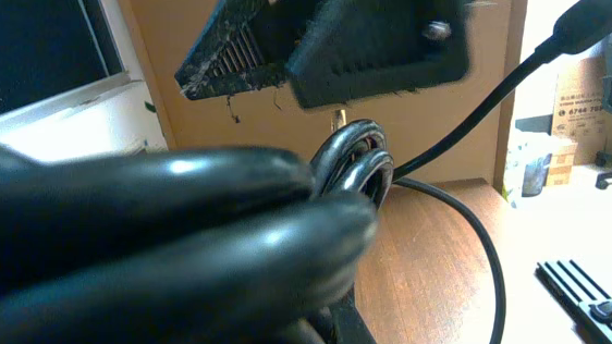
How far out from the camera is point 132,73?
85.8 cm

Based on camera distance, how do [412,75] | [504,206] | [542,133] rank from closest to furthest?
[412,75] → [504,206] → [542,133]

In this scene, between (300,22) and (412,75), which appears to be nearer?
(412,75)

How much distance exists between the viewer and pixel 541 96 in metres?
2.46

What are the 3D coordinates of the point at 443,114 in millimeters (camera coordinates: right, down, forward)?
(341, -142, 874)

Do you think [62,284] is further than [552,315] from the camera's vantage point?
No

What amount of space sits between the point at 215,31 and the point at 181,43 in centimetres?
71.9

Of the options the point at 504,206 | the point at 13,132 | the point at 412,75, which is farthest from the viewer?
the point at 504,206

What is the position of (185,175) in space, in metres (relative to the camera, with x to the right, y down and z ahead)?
(-0.021, 0.001, 0.063)

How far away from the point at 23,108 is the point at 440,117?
845 millimetres

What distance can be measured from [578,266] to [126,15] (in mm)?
1027

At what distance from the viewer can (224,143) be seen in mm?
928

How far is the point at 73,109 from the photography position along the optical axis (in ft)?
2.05

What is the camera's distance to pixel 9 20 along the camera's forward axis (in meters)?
0.56

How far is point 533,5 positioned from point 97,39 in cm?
98.0

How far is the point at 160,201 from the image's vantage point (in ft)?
0.20

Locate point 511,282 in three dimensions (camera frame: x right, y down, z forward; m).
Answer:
(0.351, 0.189, 0.599)

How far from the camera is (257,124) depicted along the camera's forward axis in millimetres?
902

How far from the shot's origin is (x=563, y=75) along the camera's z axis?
2375mm

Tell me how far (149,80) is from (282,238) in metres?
0.91

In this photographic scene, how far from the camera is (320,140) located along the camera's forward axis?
0.91m

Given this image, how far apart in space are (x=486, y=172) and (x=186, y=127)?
792 millimetres

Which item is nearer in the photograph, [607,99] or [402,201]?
[402,201]
